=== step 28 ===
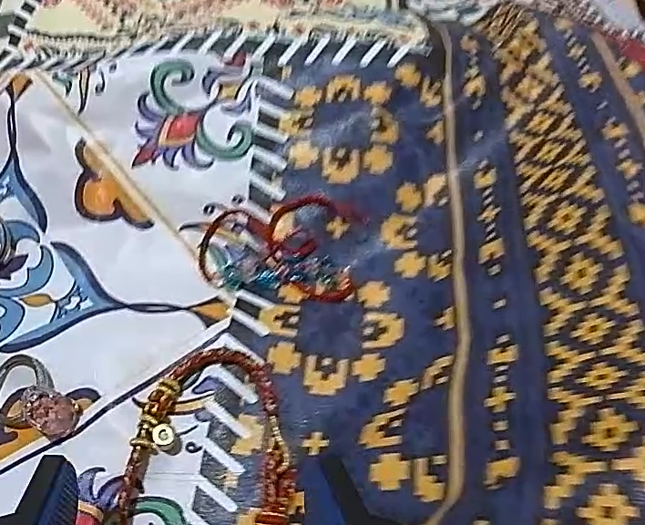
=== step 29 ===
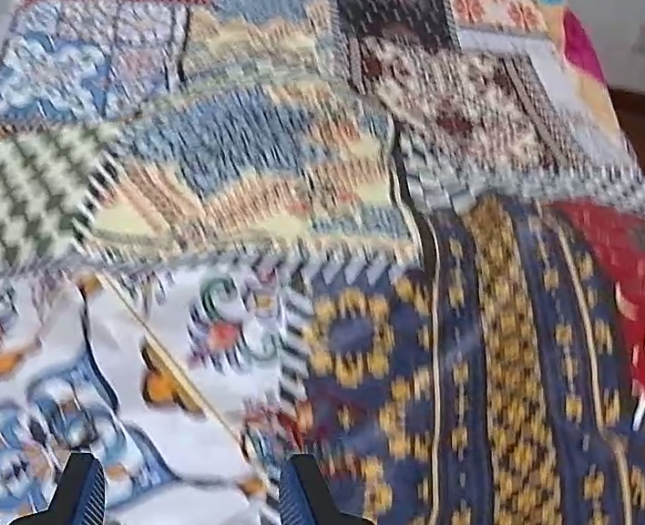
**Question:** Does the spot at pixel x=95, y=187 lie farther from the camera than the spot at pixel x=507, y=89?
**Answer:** No.

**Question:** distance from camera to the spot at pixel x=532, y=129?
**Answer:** 524 mm.

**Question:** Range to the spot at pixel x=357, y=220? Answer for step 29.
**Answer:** 287 mm.

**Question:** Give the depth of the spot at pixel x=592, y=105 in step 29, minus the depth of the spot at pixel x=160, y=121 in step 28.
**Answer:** 398 mm.

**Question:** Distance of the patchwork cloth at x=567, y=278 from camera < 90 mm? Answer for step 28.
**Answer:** No.

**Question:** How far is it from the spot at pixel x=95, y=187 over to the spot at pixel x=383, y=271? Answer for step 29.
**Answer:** 162 mm.

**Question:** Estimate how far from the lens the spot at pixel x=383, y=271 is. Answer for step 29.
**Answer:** 260 mm.

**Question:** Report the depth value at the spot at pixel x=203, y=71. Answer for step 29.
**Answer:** 536 mm.

